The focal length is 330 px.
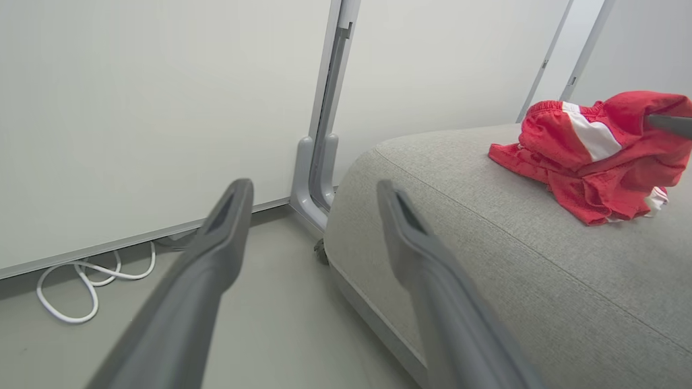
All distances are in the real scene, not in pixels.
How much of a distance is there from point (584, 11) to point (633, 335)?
1.317 metres

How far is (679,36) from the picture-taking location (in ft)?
3.246

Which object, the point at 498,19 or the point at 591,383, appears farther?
the point at 498,19

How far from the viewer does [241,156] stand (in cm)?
65.5

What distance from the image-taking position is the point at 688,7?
951mm

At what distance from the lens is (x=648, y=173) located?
1.228 feet

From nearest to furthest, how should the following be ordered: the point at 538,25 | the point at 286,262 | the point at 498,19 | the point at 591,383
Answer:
the point at 591,383
the point at 286,262
the point at 498,19
the point at 538,25

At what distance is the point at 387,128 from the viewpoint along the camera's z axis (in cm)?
91.7

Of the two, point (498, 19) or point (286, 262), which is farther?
point (498, 19)

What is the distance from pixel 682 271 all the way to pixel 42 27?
0.756 metres

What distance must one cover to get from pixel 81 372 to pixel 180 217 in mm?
283

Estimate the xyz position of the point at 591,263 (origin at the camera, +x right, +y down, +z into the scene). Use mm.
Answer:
(238, 67, 332)

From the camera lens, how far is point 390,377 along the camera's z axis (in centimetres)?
56.0

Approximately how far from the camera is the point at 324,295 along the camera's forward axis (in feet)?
2.218

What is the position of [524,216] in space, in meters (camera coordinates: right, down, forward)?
(0.200, 0.024, 0.381)

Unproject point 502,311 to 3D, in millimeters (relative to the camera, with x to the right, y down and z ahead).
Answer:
(161, 120, 356)

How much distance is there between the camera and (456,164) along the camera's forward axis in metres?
0.464

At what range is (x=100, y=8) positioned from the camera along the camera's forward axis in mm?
384

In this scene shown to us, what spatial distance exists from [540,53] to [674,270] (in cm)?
119.1

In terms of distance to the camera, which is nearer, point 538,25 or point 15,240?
point 15,240

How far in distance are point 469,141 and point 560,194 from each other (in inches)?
7.07

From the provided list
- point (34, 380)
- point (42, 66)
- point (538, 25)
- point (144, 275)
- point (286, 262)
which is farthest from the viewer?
point (538, 25)

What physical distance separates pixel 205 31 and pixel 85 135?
240mm
